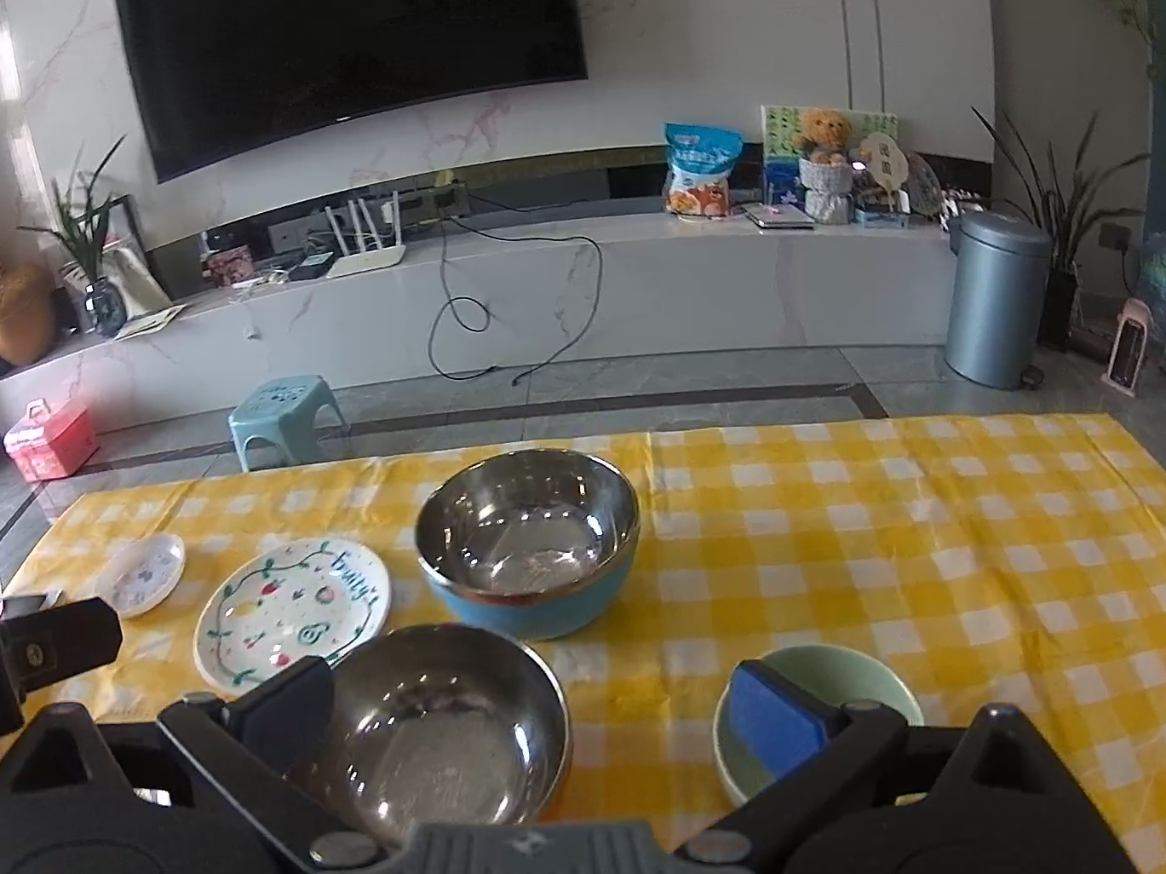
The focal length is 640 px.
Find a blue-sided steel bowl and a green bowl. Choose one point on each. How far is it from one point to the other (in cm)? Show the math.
Blue-sided steel bowl: at (526, 540), depth ~ 38.3 cm
Green bowl: at (839, 675), depth ~ 27.1 cm
Gap across the image ~ 16.1 cm
Depth gap = 38.3 - 27.1 = 11.2 cm
Straight-line distance = sqrt(gap across the image**2 + depth gap**2) = sqrt(16.1**2 + 11.2**2) = 19.6 cm
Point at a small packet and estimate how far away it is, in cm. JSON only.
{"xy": [702, 156], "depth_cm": 138.2}
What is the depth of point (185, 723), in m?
0.080
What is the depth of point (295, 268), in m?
1.554
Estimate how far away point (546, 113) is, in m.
1.380
